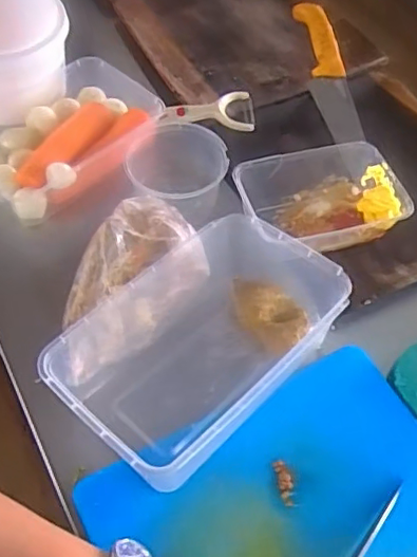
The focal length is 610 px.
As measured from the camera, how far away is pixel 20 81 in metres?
0.722

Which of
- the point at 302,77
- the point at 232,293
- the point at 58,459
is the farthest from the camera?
the point at 302,77

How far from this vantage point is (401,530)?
511 millimetres

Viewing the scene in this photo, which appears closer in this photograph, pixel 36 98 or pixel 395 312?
pixel 395 312

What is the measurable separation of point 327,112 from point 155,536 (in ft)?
1.796

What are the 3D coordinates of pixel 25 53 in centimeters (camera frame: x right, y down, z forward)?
(-21.1, -26.0, 69.7)

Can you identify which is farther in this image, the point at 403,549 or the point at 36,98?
the point at 36,98

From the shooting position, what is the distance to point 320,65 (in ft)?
2.688

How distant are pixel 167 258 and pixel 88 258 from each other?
0.307 feet

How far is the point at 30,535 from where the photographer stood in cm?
38.2

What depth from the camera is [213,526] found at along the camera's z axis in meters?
0.507

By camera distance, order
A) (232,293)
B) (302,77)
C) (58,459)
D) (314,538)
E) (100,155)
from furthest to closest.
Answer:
(302,77) > (100,155) > (232,293) > (58,459) > (314,538)

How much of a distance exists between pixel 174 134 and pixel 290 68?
0.222 meters

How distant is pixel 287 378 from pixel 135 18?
0.585m

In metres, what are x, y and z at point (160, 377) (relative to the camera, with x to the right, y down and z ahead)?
(-0.046, 0.095, 0.588)

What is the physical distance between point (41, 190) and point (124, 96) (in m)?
0.203

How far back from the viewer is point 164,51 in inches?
33.91

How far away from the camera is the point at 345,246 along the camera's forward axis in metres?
0.672

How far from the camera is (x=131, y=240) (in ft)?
2.028

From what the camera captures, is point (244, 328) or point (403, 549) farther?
point (244, 328)

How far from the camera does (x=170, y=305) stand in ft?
1.999

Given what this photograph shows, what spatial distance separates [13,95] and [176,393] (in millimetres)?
418

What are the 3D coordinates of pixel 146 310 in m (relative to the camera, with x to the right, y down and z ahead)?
(-0.061, 0.030, 0.595)
